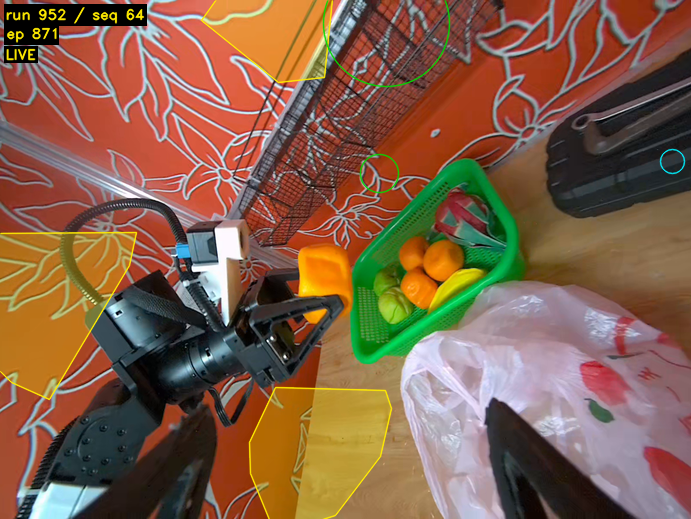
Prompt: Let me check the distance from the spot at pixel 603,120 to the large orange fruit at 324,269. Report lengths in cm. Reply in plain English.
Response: About 40.1cm.

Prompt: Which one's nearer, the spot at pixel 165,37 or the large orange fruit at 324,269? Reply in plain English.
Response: The large orange fruit at 324,269 is in front.

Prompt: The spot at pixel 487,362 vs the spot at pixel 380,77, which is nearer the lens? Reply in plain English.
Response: It looks like the spot at pixel 487,362 is nearer.

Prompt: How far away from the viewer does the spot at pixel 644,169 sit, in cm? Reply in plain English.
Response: The depth is 31.1cm.

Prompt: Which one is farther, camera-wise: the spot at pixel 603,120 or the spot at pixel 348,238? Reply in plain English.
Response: Looks like the spot at pixel 348,238.

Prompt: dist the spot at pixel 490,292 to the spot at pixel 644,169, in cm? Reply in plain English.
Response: That's roughly 20.6cm.

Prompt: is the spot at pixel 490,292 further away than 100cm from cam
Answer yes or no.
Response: No.

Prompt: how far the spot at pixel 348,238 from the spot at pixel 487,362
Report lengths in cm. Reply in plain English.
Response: approx 62.4cm

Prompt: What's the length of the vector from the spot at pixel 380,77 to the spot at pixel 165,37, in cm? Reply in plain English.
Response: Roughly 37.9cm.

